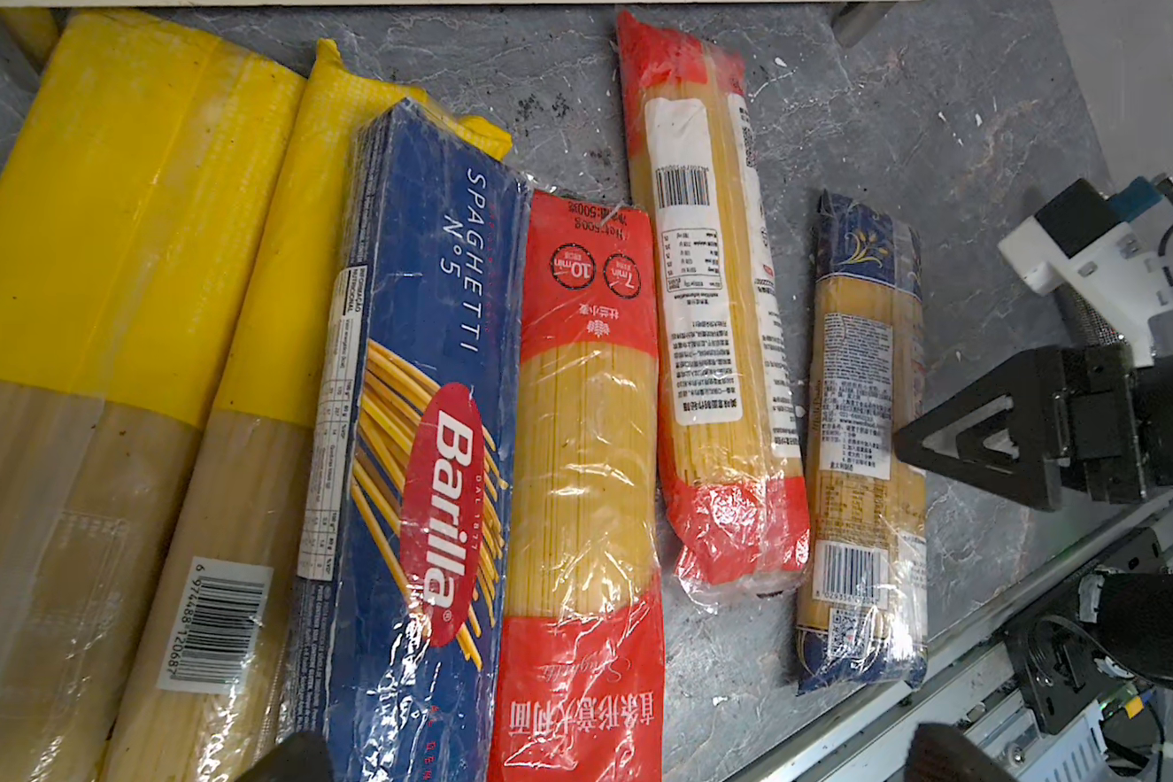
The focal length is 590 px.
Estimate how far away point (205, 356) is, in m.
0.21
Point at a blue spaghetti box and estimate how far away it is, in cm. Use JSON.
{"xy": [407, 506], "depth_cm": 19.5}
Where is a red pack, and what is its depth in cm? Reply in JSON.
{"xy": [579, 705], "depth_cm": 23.8}
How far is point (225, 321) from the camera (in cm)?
21.3
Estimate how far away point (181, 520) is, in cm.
19.8
